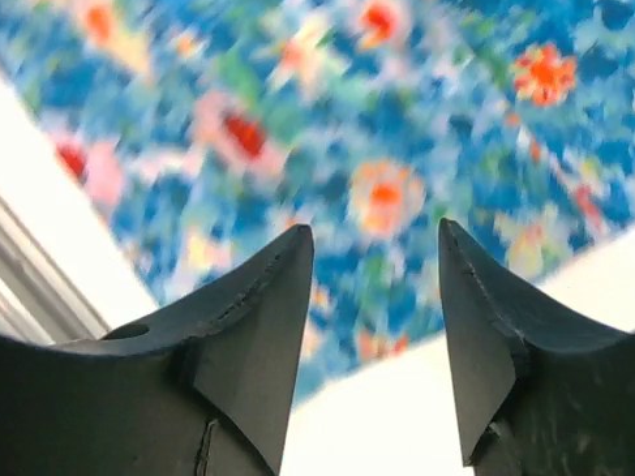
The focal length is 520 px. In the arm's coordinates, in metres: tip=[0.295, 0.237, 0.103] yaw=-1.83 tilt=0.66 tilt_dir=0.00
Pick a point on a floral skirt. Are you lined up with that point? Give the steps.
Floral skirt: pixel (365, 46)
Spot straight below the gripper: (417, 168)
Gap right in the picture ≈ -0.021 m
Gap up in the picture ≈ 0.051 m
Picture right, in the arm's axes = (cos(yaw), sin(yaw)) = (cos(-1.83), sin(-1.83)) = (-0.256, -0.967)
Picture up, in the arm's axes = (-sin(yaw), cos(yaw)) = (0.967, -0.256)
Move = gap right * picture right + gap up * picture up = -0.021 * (-0.256, -0.967) + 0.051 * (0.967, -0.256) = (0.055, 0.007) m
Target = tip + move = (0.295, 0.237) + (0.055, 0.007) = (0.350, 0.244) m
Distance to move = sqrt(0.055^2 + 0.007^2) = 0.055 m
Lined up (within 0.02 m)? 0.055 >= 0.02, so no
